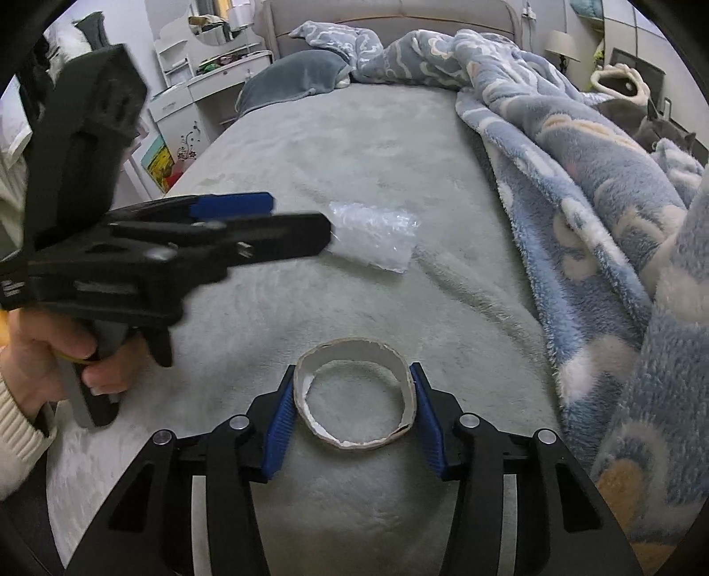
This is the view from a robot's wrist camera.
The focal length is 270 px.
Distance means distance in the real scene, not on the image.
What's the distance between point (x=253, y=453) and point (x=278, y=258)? ~6.6 cm
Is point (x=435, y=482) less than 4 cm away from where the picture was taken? No
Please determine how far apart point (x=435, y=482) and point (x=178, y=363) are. ~15.9 cm
